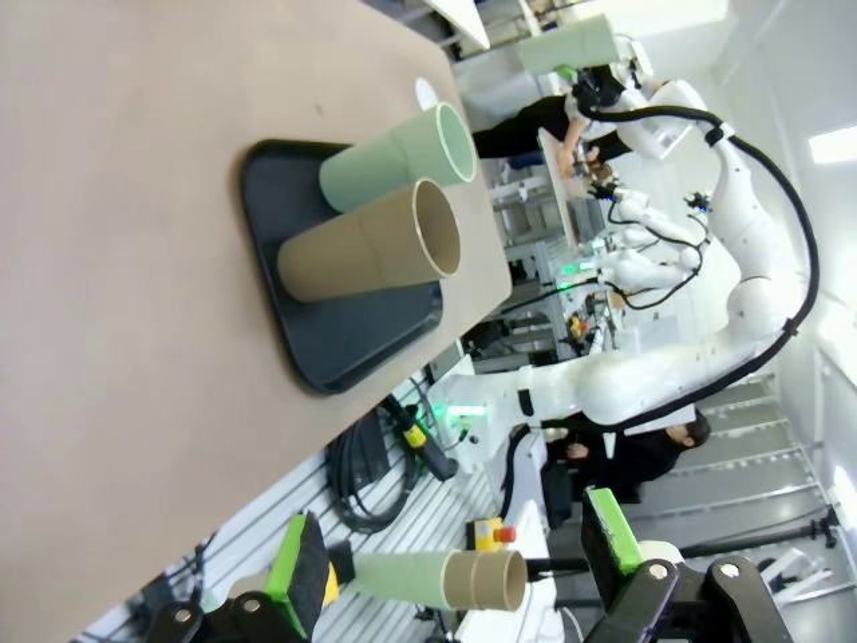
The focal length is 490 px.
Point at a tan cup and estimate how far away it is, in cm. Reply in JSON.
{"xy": [397, 241], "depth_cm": 37.5}
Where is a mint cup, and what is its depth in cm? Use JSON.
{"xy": [430, 146], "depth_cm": 44.8}
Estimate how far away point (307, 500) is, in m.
0.619
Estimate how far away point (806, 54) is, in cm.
229.8
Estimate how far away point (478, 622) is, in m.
0.767
